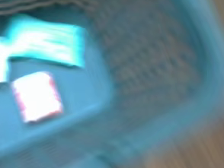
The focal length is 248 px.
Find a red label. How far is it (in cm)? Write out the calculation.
Pixel: (37, 95)
Edge pixels: (30, 74), (44, 119)
Span in the image = sqrt((44 - 30)^2 + (119 - 74)^2) = 47 px
True span: about 8.1 cm
Depth = focal length * true span / span in the image = 248 * 8.1 / 47 = 42.7 cm
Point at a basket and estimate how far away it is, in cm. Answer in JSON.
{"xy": [171, 63], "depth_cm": 34.4}
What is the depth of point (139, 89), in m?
0.422
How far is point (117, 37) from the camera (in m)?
0.452
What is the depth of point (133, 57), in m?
0.421
